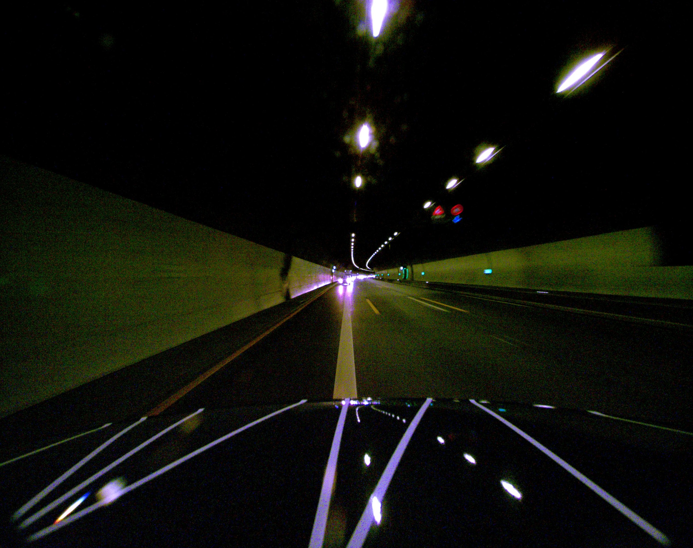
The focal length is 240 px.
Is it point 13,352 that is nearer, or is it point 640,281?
point 13,352

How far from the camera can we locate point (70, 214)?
3.56 m

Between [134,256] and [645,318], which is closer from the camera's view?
[134,256]

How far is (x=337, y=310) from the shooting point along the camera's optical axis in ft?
37.4

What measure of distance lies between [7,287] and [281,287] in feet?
38.9

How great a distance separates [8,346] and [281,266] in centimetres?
1210

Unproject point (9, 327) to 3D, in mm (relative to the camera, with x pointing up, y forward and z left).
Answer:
(-619, 2987, 4154)

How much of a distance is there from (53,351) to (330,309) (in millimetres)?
8905

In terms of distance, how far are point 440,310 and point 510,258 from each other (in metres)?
12.7

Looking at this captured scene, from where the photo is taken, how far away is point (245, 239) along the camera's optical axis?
9278 millimetres

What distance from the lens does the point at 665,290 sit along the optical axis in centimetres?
966

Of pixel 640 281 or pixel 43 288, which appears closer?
pixel 43 288

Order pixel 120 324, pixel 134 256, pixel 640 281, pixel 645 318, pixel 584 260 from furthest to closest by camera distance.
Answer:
pixel 584 260 → pixel 640 281 → pixel 645 318 → pixel 134 256 → pixel 120 324

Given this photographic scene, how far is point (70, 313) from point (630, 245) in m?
18.4

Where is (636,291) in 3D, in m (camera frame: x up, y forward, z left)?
(-0.66, 10.63, -12.60)

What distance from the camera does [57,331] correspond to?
11.3 feet

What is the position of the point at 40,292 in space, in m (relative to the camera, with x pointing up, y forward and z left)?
(-0.21, 3.29, 4.15)

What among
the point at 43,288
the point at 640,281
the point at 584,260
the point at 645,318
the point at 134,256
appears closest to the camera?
the point at 43,288

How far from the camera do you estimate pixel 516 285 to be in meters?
18.2

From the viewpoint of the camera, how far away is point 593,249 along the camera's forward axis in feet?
41.3

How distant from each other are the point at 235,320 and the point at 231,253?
2.30 m

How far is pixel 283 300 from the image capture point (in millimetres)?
14588

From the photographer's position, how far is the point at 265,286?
12145 millimetres
